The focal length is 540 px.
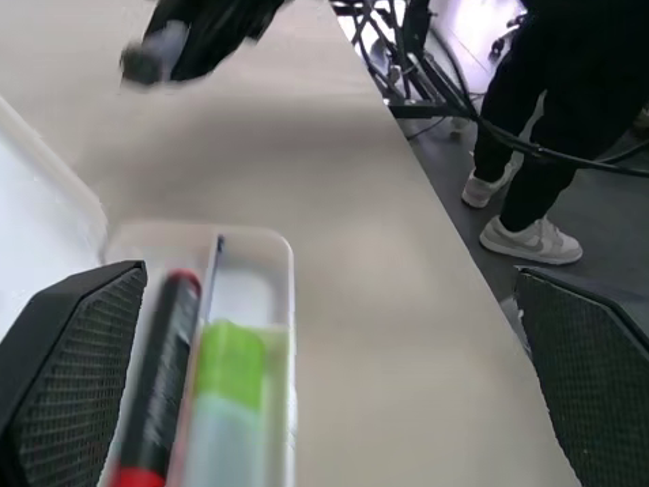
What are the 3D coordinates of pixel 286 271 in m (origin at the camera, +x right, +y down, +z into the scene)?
(-0.018, 0.013, 0.252)

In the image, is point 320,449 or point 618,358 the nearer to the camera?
point 618,358

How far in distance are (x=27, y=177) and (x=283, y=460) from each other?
5.56 inches

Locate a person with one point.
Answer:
(569, 70)

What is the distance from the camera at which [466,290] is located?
0.27 m

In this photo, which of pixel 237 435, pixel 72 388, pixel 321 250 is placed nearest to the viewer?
pixel 72 388

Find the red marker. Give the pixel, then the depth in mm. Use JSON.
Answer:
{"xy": [153, 422], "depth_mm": 185}

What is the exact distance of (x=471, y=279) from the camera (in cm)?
27.4

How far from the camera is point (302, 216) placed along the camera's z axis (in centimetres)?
29.2

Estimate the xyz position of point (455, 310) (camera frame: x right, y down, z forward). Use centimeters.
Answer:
(6.1, 3.2, 25.6)

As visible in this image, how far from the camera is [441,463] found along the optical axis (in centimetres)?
19.4

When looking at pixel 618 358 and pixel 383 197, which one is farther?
pixel 383 197

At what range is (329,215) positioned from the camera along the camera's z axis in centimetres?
29.7

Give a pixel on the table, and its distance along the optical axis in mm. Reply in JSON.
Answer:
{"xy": [377, 260], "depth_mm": 274}

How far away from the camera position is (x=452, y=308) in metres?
0.26

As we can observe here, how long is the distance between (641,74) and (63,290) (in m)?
1.24

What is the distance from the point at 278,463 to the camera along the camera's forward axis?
7.14 inches

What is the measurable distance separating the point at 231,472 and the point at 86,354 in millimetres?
117

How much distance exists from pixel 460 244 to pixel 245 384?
0.15m

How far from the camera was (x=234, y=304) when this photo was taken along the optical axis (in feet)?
0.78
